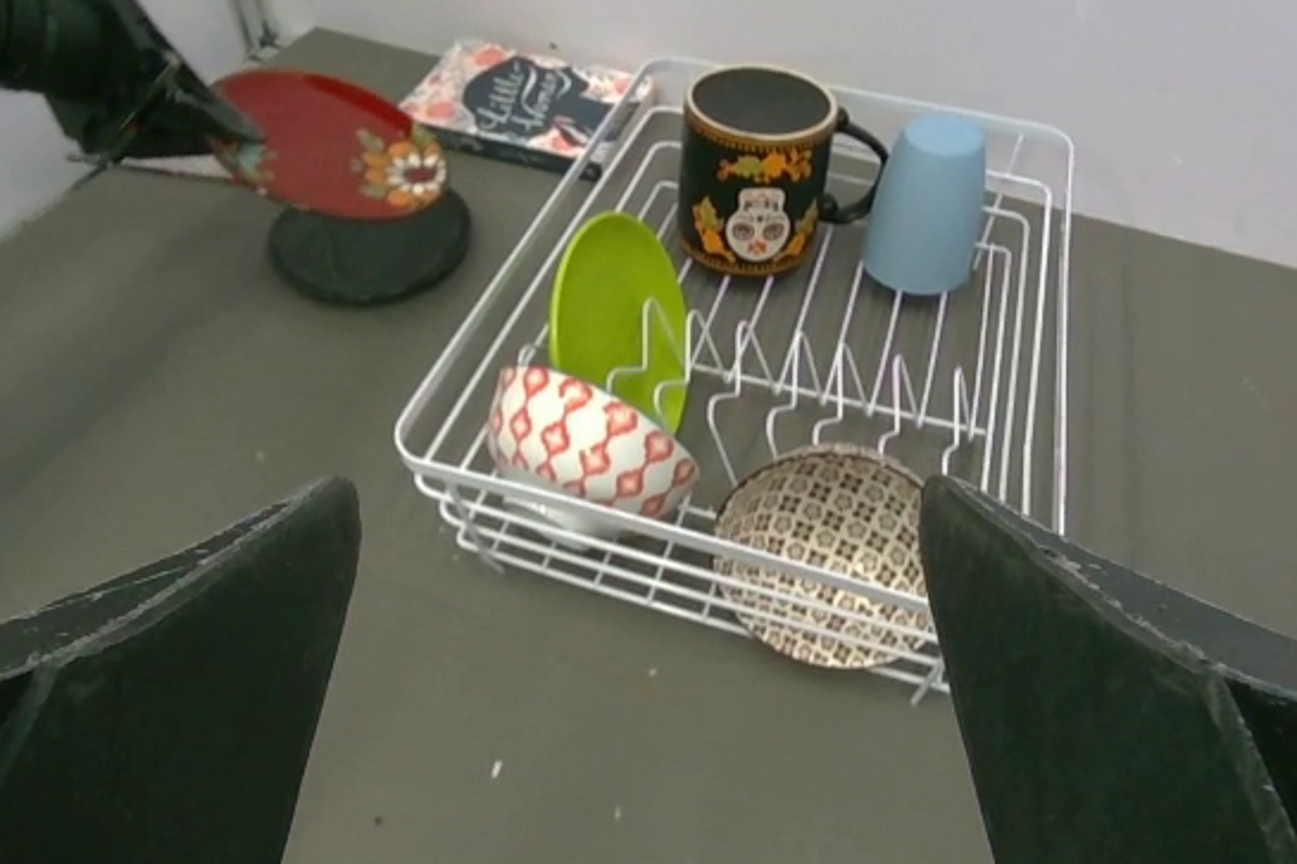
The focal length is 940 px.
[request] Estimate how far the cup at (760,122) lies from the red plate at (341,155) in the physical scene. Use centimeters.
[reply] 28
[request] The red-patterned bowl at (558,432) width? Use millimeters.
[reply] 50
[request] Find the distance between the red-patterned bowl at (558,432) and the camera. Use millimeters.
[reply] 435
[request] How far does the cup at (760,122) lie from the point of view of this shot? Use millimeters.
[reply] 604
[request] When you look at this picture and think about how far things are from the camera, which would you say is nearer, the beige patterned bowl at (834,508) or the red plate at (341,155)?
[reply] beige patterned bowl
